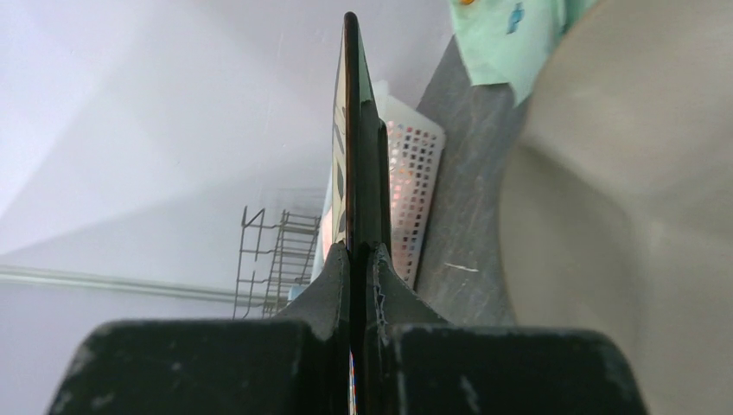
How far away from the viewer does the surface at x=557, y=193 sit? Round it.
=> 18cm or so.
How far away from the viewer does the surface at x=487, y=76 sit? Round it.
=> 40cm.
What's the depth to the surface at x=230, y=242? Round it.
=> I'd say 93cm.
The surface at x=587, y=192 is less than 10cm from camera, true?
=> No
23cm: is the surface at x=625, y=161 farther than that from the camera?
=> No
